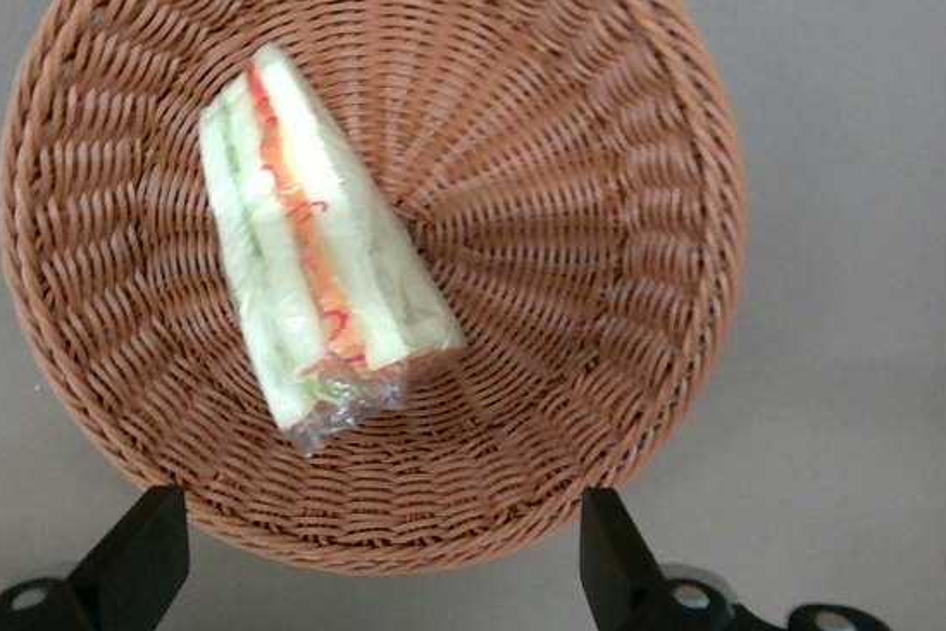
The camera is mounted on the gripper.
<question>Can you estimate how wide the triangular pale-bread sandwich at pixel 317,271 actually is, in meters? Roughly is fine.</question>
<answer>0.06</answer>
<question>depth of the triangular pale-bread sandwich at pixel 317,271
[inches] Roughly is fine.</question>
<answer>8</answer>
